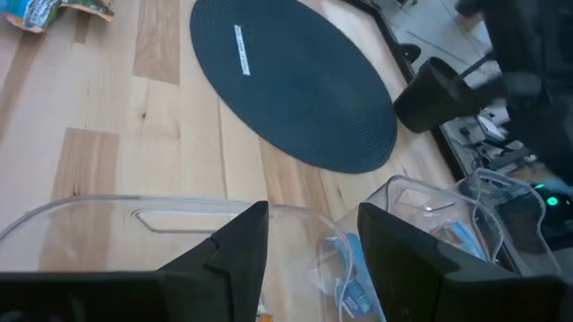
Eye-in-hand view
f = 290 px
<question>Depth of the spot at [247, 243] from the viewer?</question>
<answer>7.3cm.</answer>
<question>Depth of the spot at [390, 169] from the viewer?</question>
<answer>44.4cm.</answer>
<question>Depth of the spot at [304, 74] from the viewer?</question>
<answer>44.6cm.</answer>
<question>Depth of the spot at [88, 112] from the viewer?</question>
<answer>24.9cm.</answer>
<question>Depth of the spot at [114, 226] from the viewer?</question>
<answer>21.7cm.</answer>
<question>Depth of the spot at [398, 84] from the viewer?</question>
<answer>61.7cm.</answer>
